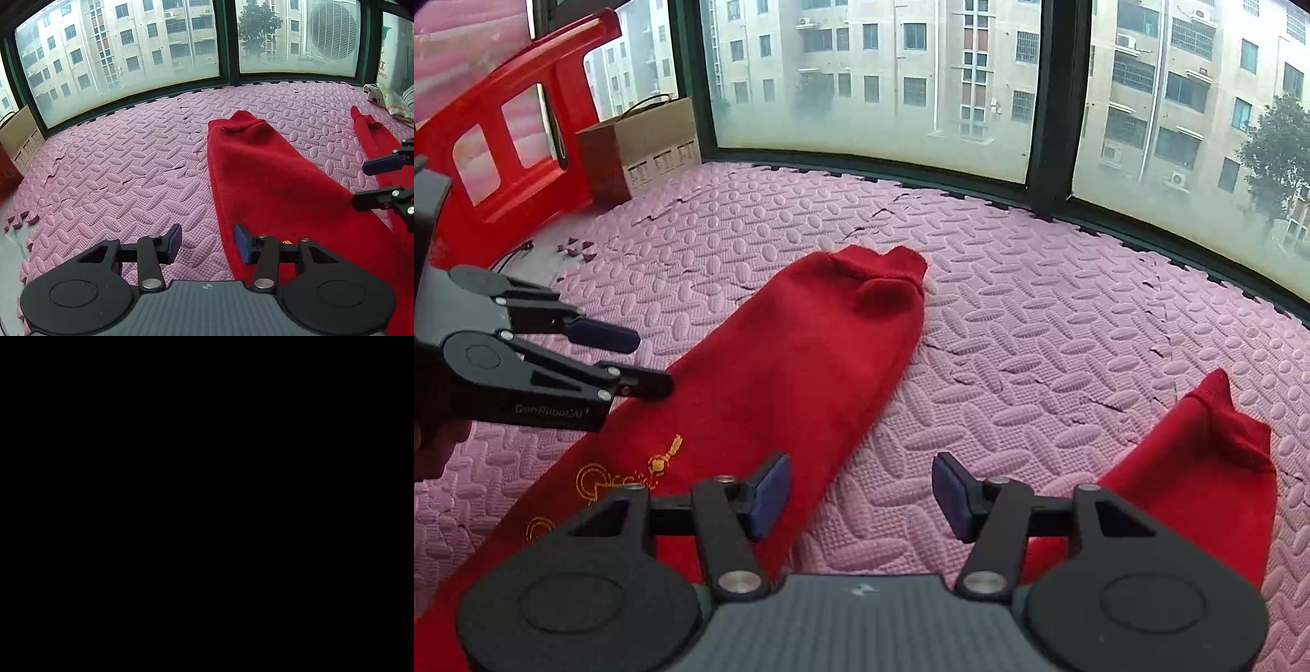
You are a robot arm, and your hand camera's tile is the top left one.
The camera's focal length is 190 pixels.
the pink foam mat at <116, 168> → the spot at pixel <274, 117> length: 28.0 cm
range delta the spot at pixel <313, 52> minus the red garment at <272, 181>: 28.3 cm
lens-to-pink foam mat at <116, 168> distance: 26.3 cm
dist the spot at pixel <343, 146> to the red garment at <272, 181>: 17.4 cm
the spot at pixel <343, 146> distance from lens: 25.0 cm
sensor-to-spot at pixel <161, 50> distance: 40.1 cm
the spot at pixel <51, 108>/the spot at pixel <274, 117> farther from lens: The spot at pixel <51, 108>
the spot at pixel <276, 120> depth from viewpoint: 31.3 cm
